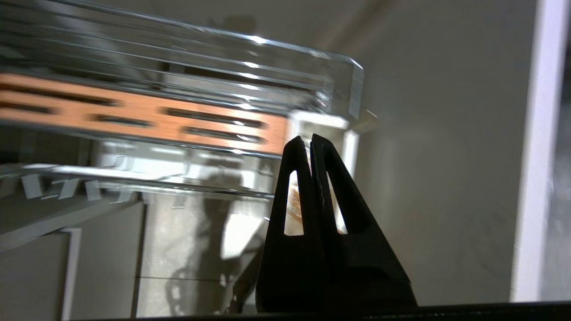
Depth estimate for the wooden block at x=142, y=113, please. (Unit: centimeters)
31.7
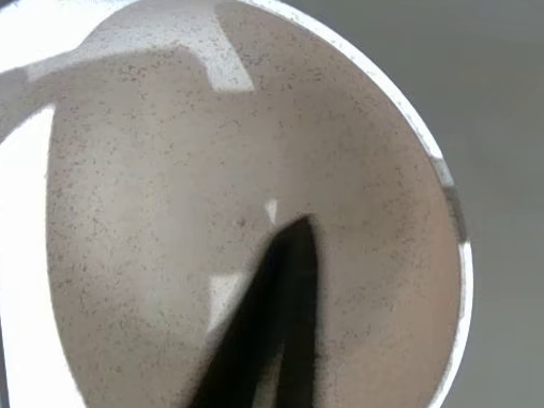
Depth estimate for the cream bowl at x=177, y=230, please. (Unit: centimeters)
18.9
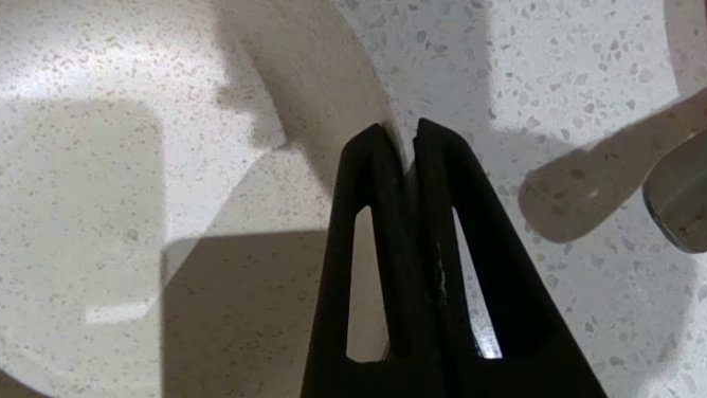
Depth estimate for the spot at x=89, y=375, please. (Unit: centimeters)
16.2
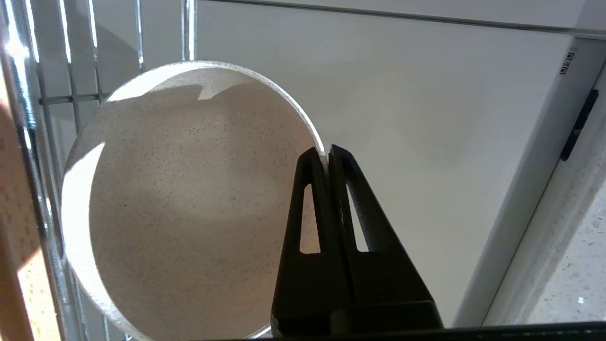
Depth estimate for the spot at x=255, y=284, please. (Unit: centimeters)
15.9
